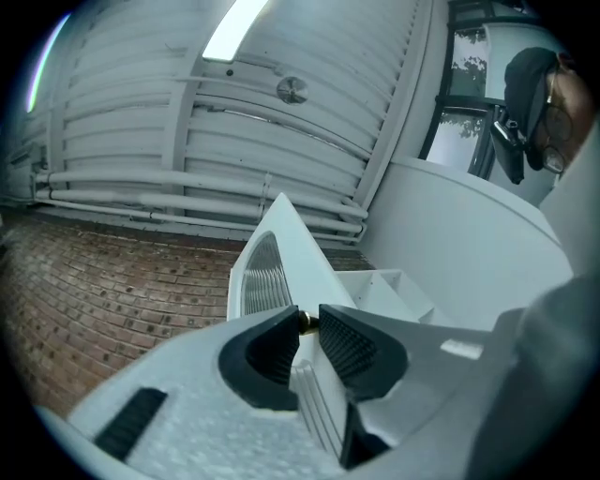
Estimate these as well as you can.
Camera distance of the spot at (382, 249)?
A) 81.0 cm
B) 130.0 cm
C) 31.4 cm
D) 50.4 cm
B
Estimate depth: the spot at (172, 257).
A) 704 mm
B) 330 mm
A
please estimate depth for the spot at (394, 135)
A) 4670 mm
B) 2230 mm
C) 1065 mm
C
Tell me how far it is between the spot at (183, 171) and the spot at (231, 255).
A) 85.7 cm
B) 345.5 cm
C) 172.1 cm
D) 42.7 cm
A
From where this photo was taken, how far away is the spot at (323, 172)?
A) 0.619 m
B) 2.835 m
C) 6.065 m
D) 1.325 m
D
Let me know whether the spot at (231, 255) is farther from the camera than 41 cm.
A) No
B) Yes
B
